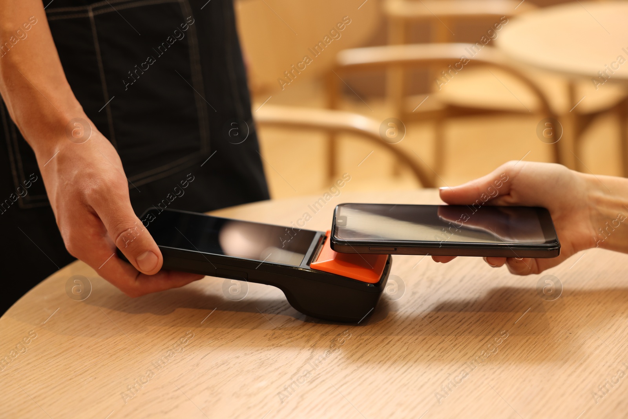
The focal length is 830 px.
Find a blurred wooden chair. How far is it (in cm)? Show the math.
Pixel: (444, 98)
Edges: (335, 68), (548, 101)
Apparent span = sqrt((548 - 335)^2 + (101 - 68)^2) = 216 px
Physical span: about 49.2 cm
Distance = focal length * physical span / apparent span = 830 * 49.2 / 216 = 189.1 cm
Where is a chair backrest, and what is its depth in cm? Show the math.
Pixel: (426, 60)
Edges: (337, 60), (535, 83)
Apparent span = sqrt((535 - 337)^2 + (83 - 60)^2) = 199 px
Physical span: about 43.9 cm
Distance = focal length * physical span / apparent span = 830 * 43.9 / 199 = 183.1 cm
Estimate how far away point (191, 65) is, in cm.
114.3
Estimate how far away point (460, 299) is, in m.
0.89
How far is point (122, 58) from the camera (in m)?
1.07
